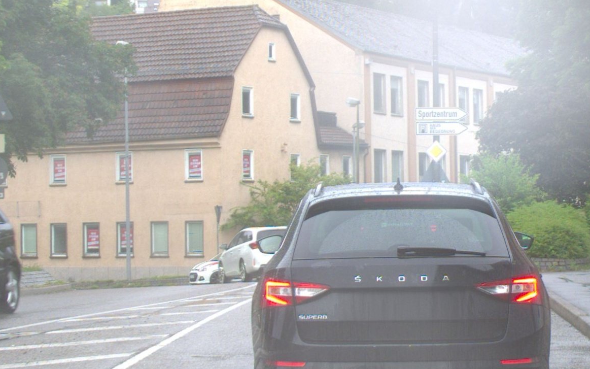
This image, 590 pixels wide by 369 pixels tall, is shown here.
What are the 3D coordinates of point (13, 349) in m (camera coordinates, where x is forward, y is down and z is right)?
(15.85, 1.49, -2.56)

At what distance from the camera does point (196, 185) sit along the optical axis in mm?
74188

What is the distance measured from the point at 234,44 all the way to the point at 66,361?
202 ft

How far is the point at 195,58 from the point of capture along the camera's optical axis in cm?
7585

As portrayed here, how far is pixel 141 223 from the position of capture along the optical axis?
76.0 meters

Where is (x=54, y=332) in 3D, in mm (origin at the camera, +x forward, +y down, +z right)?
(17861, 1509, -2469)

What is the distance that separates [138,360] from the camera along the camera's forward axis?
14.8 meters

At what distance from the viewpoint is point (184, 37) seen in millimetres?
77716

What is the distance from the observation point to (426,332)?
9.23m

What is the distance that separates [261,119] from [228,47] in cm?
366

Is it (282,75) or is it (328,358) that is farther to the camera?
(282,75)

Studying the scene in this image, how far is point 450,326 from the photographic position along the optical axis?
30.2 ft

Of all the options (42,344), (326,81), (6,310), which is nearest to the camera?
(42,344)

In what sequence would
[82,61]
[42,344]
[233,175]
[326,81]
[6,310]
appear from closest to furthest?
1. [42,344]
2. [6,310]
3. [82,61]
4. [233,175]
5. [326,81]

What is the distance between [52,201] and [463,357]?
6998cm

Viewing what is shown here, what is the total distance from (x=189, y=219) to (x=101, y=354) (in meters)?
59.1

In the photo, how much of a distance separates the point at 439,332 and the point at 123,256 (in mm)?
67379

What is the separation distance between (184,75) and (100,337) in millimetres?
58558

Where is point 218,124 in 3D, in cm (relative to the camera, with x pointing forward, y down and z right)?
(7345, -252, -324)

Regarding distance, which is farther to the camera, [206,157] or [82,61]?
[206,157]

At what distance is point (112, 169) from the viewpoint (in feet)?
251

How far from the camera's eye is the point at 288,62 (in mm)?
76878

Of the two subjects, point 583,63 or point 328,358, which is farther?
point 583,63
